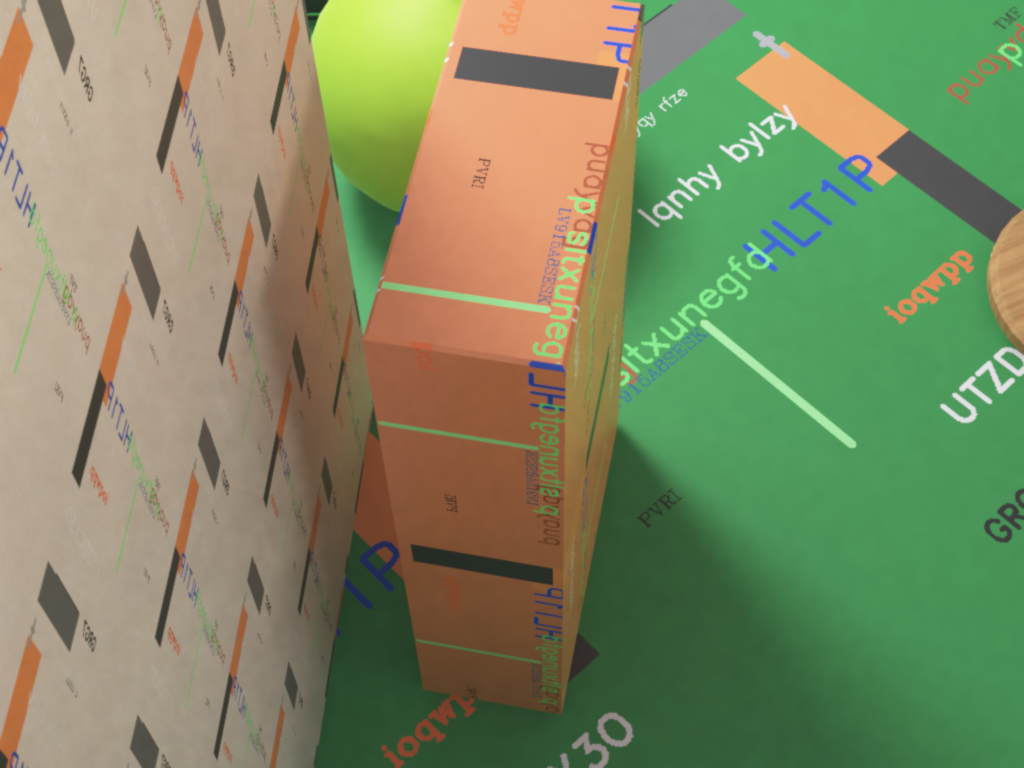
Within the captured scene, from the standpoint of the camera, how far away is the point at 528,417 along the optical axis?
30.3cm

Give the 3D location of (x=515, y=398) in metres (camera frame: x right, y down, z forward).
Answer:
(0.001, 0.003, 0.298)

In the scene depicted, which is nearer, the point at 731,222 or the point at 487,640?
the point at 487,640

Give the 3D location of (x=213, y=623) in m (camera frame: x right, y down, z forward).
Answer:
(-0.054, 0.043, 0.301)

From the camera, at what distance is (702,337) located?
0.49m

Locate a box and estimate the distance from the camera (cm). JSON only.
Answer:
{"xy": [509, 339], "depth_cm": 29.0}

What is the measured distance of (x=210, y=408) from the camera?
288 mm

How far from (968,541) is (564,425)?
0.623ft

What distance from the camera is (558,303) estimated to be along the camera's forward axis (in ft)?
0.96

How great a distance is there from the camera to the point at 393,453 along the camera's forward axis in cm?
32.5

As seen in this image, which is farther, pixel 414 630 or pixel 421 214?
pixel 414 630

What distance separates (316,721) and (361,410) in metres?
0.09

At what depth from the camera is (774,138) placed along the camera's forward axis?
1.729 ft

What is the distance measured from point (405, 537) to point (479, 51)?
10.4 cm

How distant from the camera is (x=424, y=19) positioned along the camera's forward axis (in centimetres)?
45.4

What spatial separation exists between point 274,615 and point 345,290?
9.5 cm

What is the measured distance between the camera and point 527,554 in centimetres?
35.1

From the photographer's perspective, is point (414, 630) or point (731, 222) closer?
point (414, 630)
